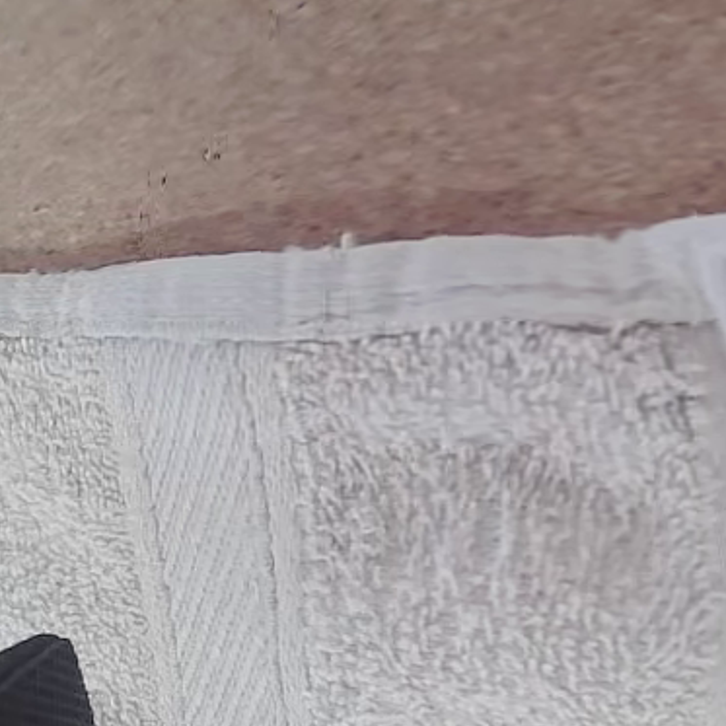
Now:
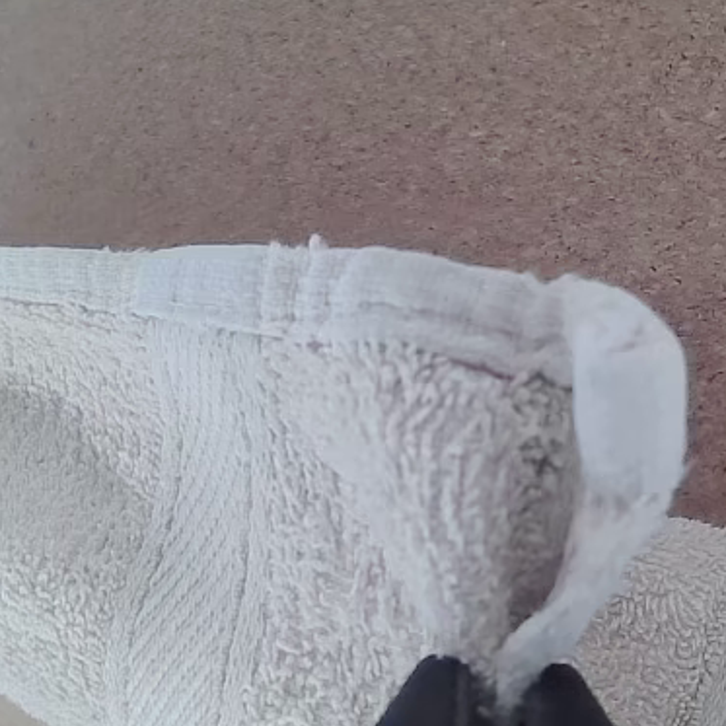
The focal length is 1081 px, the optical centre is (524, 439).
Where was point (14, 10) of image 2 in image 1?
out of view
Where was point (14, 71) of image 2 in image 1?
out of view
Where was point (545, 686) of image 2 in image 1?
on the gripper
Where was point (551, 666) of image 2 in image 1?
on the gripper
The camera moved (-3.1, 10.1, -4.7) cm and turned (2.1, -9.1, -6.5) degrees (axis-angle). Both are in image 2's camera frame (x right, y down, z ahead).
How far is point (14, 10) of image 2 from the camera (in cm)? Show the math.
Match in image 1: out of view, so can't triangulate
Estimated depth ≈ 27.6 cm
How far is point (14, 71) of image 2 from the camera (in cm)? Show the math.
Match in image 1: out of view, so can't triangulate
Estimated depth ≈ 27.8 cm
